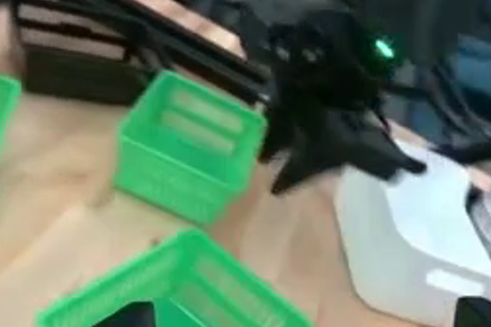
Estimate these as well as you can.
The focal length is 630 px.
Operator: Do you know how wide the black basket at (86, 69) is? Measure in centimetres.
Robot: 14.0 centimetres
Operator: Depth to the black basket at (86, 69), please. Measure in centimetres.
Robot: 61.1 centimetres
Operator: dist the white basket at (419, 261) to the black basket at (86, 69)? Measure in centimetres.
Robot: 36.0 centimetres
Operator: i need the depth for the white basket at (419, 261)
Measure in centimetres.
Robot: 53.2 centimetres
